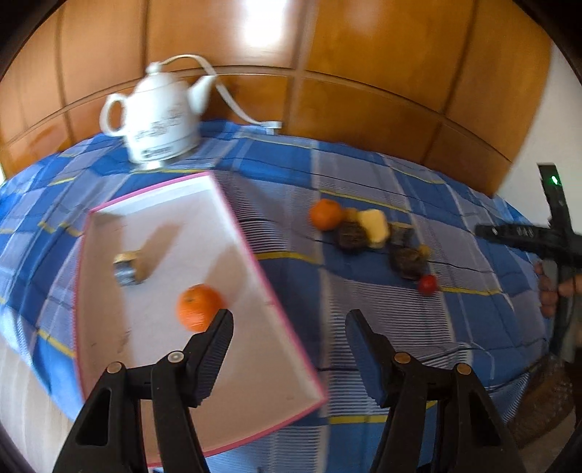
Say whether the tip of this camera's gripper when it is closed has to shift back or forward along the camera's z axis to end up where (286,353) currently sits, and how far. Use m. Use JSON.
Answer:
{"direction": "forward", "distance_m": 0.041}

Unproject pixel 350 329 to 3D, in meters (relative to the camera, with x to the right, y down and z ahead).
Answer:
(0.031, 0.038, 0.106)

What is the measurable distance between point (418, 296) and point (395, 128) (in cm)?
43.5

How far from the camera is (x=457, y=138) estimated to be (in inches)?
16.84

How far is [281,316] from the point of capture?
6.74 inches

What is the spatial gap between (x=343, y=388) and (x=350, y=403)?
0.050ft

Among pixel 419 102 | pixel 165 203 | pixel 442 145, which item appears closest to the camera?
pixel 165 203

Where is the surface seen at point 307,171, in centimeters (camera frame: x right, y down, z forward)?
(3.1, -14.1, 36.7)

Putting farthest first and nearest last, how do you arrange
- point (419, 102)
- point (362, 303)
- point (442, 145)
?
1. point (442, 145)
2. point (419, 102)
3. point (362, 303)

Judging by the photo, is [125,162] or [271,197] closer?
[271,197]

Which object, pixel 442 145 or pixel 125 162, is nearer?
pixel 125 162

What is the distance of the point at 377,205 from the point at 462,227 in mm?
214

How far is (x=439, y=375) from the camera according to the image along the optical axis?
0.203 feet

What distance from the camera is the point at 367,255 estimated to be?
0.267 meters

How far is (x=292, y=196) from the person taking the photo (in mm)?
316

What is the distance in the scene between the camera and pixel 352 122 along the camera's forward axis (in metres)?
0.453

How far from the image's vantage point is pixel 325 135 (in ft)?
1.600

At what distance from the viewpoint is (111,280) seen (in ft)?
0.610

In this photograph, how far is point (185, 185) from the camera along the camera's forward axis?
26.9 centimetres

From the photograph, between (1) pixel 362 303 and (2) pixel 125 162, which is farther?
(2) pixel 125 162

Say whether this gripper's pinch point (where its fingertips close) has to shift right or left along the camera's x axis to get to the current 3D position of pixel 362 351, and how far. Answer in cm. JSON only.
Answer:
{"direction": "right", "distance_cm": 3.2}

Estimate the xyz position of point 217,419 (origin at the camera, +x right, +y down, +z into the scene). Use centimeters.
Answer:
(-5.5, 12.7, 13.0)

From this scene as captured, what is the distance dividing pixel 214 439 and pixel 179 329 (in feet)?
0.326

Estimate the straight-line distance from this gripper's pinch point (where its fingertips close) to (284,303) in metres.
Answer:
0.072

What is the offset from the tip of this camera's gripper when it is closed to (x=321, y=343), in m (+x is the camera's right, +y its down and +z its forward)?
(0.028, 0.043, 0.050)

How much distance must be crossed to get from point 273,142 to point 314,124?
12.6cm

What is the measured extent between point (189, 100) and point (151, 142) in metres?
0.100
